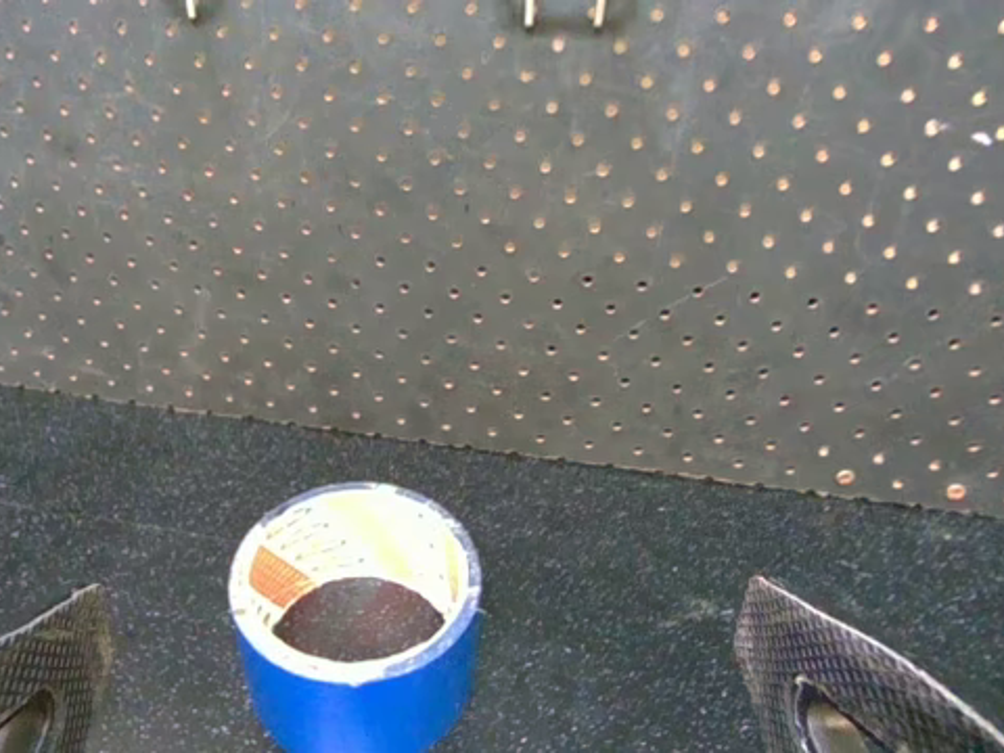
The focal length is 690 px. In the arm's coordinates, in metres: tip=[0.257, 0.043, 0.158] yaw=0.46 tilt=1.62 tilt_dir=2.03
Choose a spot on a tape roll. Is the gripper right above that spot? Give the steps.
Tape roll: at (360, 615)
Where the gripper would land: below the picture
Offset right in the picture ≈ -0.033 m
Offset up in the picture ≈ 0.116 m
Picture right, in the arm's axes = (cos(yaw), sin(yaw)) = (cos(0.46), sin(0.46)) = (0.896, 0.444)
Picture up, in the arm's axes = (-sin(yaw), cos(yaw)) = (-0.444, 0.896)
Move = offset right × picture right + offset up × picture up = -0.033 × (0.896, 0.444) + 0.116 × (-0.444, 0.896) = (-0.081, 0.089) m
New position = tip + move = (0.257, 0.043) + (-0.081, 0.089) = (0.176, 0.132) m
Length of the move = √((-0.081)² + 0.089²) = 0.120 m
Lined up (within 0.02 m)? 0.120 ≥ 0.02, so no
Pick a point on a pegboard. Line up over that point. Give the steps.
Pegboard: at (490, 249)
Where the gripper would land: below the picture
Offset right in the picture ≈ 0.014 m
Offset up in the picture ≈ 0.249 m
Picture right, in the arm's axes = (cos(yaw), sin(yaw)) = (cos(0.46), sin(0.46)) = (0.896, 0.444)
Picture up, in the arm's axes = (-sin(yaw), cos(yaw)) = (-0.444, 0.896)
Move = offset right × picture right + offset up × picture up = 0.014 × (0.896, 0.444) + 0.249 × (-0.444, 0.896) = (-0.098, 0.229) m
New position = tip + move = (0.257, 0.043) + (-0.098, 0.229) = (0.159, 0.272) m
Length of the move = √((-0.098)² + 0.229²) = 0.249 m
Lined up already (within 0.02 m)? 0.249 ≥ 0.02, so no
